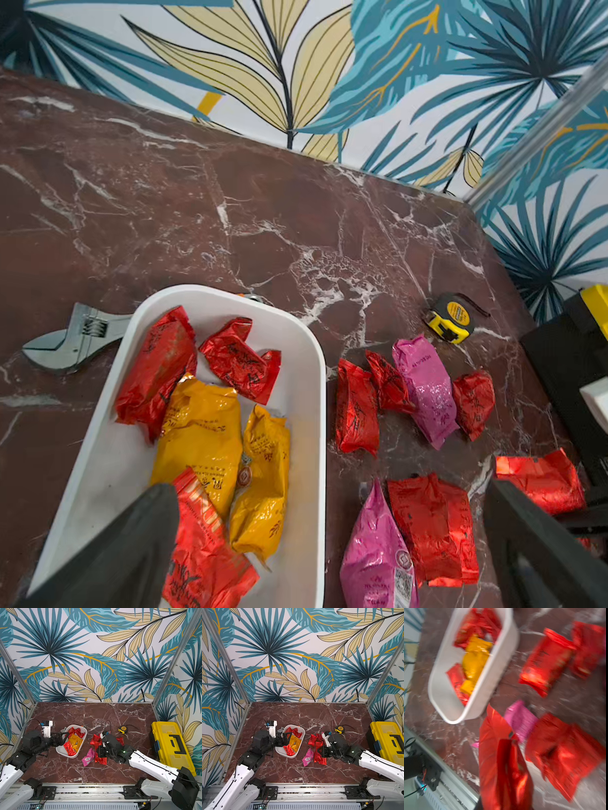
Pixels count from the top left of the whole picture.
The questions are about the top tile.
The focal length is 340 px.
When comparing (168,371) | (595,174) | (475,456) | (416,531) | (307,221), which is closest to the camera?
(168,371)

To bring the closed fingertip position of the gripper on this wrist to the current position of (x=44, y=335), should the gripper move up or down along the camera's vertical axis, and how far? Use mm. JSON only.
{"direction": "up", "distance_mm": 27}

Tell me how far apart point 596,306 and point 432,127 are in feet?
1.38

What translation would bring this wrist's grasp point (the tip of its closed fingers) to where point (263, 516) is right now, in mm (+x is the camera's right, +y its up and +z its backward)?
(-35, -90, -148)

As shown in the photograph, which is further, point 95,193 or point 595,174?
point 595,174

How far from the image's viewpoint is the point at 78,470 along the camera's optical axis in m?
0.20

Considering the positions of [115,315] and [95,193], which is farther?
[95,193]

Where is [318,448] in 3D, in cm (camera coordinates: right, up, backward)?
(1.2, -11.0, -27.8)

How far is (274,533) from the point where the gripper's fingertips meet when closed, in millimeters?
197

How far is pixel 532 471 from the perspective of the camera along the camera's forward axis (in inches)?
9.53

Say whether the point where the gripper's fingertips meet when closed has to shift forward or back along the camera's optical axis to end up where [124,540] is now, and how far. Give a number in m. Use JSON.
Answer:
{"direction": "back", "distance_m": 0.019}

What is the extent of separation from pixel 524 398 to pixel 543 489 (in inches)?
14.46

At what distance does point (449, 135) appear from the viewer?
691mm

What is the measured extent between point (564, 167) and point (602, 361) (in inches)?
16.82

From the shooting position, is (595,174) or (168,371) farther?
(595,174)

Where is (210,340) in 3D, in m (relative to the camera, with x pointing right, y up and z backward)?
(-0.080, -0.029, -0.304)

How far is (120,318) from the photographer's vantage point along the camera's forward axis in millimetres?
314

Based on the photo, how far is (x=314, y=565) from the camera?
0.775ft

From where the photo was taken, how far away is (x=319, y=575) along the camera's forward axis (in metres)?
0.23

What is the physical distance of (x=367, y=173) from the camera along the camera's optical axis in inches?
28.06

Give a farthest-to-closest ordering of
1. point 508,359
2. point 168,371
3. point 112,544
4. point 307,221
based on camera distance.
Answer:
point 508,359 > point 307,221 > point 168,371 > point 112,544

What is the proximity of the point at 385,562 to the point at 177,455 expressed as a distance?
19.6 centimetres

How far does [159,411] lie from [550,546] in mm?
262

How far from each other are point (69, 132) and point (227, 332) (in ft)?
0.97

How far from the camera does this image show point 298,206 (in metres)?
0.52

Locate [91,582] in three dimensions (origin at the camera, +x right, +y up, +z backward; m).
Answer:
(-0.039, -0.048, -0.066)

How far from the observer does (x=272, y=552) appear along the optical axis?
0.27m
